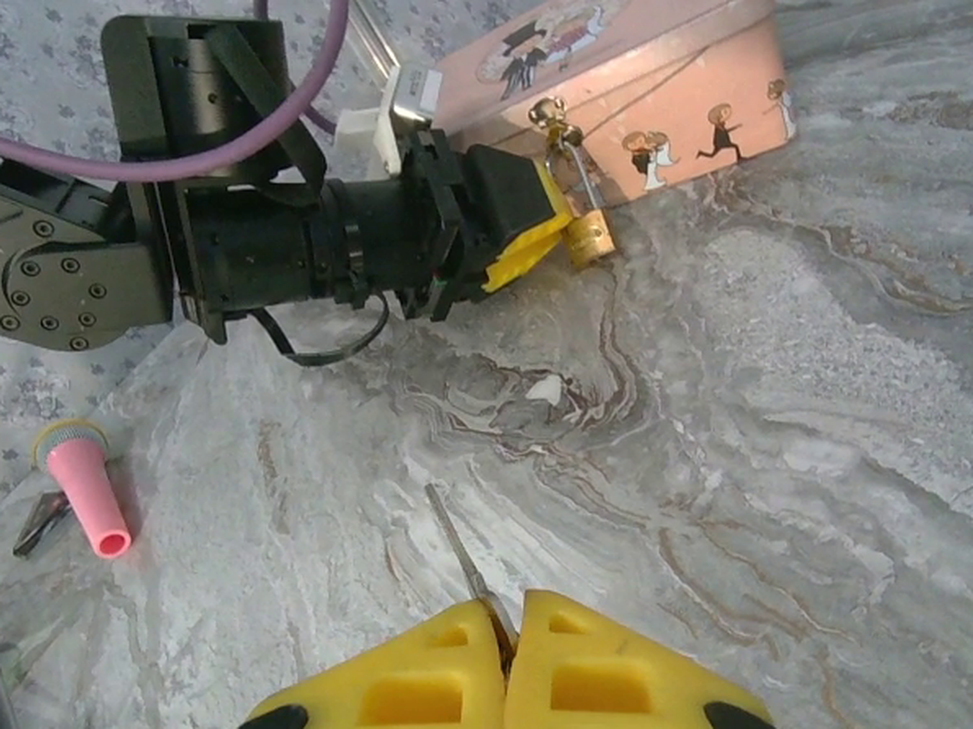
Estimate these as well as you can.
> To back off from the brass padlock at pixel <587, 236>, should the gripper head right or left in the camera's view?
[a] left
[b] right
[a] left
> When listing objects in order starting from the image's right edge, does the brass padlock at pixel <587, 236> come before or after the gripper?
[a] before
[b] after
[a] before
